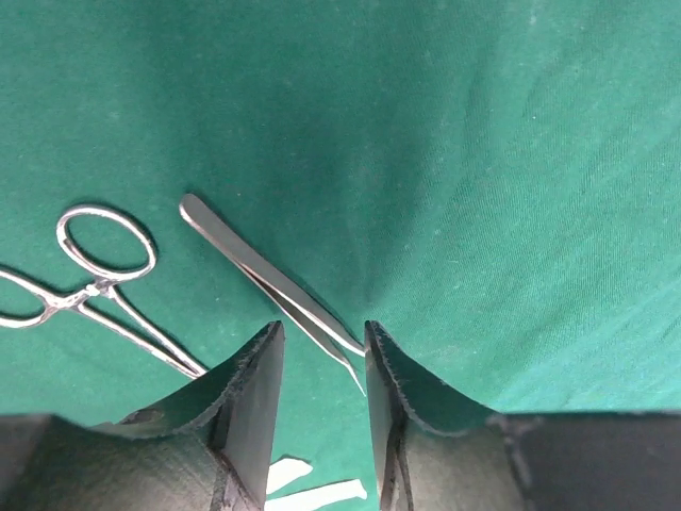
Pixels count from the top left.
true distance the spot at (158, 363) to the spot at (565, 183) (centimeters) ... 16.3
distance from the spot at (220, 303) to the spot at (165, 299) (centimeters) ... 1.8
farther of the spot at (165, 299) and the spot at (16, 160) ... spot at (165, 299)
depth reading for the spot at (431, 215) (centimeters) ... 13.5
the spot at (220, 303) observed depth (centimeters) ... 14.7
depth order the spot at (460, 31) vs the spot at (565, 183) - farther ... spot at (565, 183)
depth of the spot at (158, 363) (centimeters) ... 16.4
